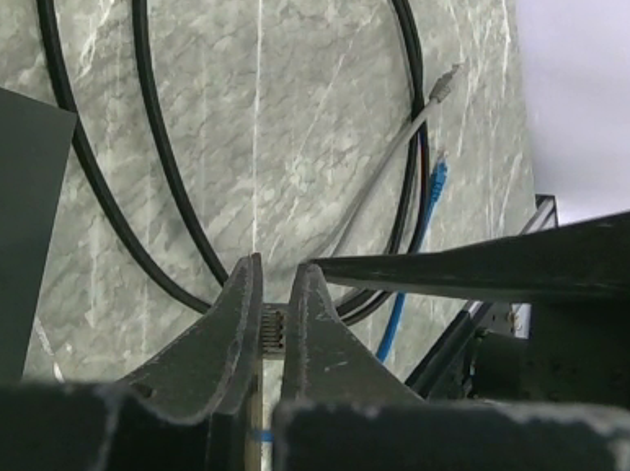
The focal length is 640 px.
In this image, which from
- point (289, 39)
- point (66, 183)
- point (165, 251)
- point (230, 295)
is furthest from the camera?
point (289, 39)

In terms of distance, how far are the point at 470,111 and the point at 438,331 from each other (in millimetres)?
207

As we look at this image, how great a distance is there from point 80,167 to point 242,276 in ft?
0.566

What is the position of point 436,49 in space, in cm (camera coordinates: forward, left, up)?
(53.4, -10.3, 15.8)

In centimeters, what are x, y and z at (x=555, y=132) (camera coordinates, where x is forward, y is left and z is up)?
(76.4, -29.0, 12.4)

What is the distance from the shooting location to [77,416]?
3.4 cm

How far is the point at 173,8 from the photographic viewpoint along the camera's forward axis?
308 millimetres

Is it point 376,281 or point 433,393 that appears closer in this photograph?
point 376,281

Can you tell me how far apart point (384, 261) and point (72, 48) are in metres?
0.176

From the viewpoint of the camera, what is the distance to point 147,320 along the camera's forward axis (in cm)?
31.1

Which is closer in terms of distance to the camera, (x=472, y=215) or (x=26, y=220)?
(x=26, y=220)

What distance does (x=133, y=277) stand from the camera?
0.301m

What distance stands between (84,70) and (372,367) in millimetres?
232

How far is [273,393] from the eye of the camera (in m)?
0.076

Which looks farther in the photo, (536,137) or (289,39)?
(536,137)

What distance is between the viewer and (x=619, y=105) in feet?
2.326

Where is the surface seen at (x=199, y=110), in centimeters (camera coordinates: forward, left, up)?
(32.7, 5.9, 6.5)

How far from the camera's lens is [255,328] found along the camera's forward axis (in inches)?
3.99

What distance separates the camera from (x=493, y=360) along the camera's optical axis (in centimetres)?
58.2

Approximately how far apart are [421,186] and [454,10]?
6.65 inches

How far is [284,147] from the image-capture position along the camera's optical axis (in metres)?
0.384

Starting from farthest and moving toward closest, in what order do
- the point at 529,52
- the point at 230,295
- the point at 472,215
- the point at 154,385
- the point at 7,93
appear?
the point at 529,52 > the point at 472,215 > the point at 7,93 > the point at 230,295 > the point at 154,385

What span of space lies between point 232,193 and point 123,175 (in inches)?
2.85
